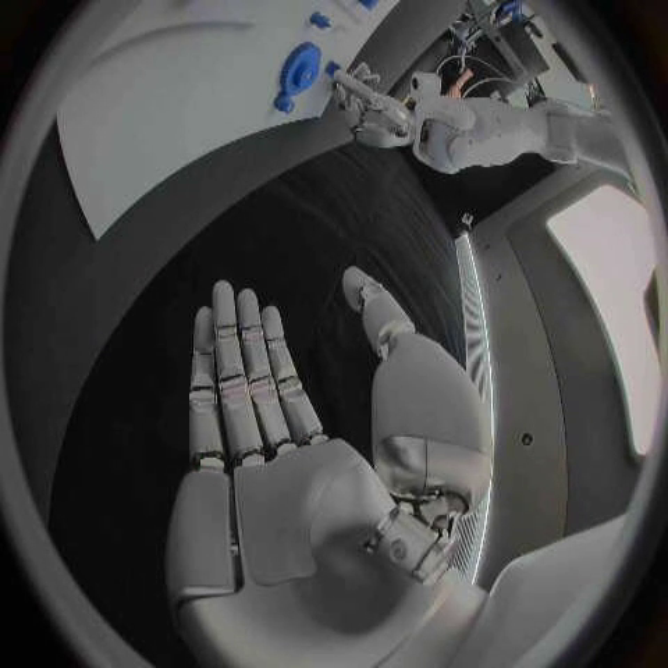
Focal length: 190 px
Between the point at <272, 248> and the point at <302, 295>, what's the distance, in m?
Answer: roughly 0.179 m
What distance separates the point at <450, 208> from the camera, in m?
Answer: roughly 2.172 m
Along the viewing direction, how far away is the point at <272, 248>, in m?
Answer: roughly 0.633 m
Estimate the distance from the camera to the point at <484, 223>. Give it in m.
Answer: roughly 1.945 m
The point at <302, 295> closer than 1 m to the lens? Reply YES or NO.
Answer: YES
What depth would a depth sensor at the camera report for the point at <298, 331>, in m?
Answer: roughly 0.613 m
